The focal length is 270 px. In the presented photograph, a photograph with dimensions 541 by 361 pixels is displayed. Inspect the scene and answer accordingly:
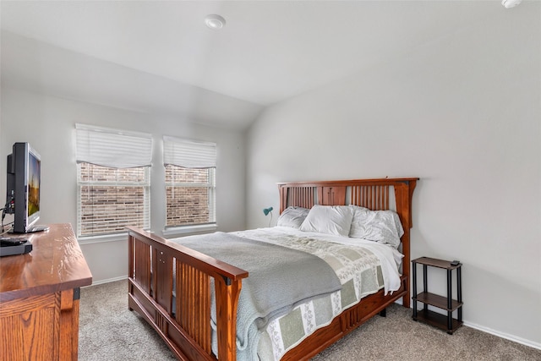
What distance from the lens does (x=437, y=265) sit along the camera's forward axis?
243 centimetres

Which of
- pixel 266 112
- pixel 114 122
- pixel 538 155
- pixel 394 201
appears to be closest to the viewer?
pixel 538 155

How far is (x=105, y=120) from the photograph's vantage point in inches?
143

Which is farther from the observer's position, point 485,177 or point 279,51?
point 279,51

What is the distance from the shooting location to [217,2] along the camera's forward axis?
2096 mm

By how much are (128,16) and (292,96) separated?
98.4 inches

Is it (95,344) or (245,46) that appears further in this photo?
(245,46)

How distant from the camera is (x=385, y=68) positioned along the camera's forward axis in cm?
311

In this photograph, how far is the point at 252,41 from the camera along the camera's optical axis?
2654 millimetres

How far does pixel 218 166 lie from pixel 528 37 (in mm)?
4115

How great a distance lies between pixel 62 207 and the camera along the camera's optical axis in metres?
3.32

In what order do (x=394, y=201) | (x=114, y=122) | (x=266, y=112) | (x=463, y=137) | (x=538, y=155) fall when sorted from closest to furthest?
(x=538, y=155), (x=463, y=137), (x=394, y=201), (x=114, y=122), (x=266, y=112)

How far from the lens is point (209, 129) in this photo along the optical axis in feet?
15.4

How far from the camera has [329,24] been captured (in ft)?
7.86

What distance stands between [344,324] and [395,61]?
108 inches

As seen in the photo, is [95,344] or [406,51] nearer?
[95,344]

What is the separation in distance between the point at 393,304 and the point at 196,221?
3.13m

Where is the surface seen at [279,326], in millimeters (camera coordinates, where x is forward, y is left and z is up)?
(1577, -52, -858)

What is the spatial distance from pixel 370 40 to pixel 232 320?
8.91 feet

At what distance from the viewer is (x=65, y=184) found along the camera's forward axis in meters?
3.35

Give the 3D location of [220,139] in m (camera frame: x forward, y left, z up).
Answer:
(4.82, 0.90, 0.73)

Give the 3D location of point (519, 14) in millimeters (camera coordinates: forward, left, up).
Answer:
(2229, -2064, 1373)

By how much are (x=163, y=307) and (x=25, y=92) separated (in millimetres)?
3004
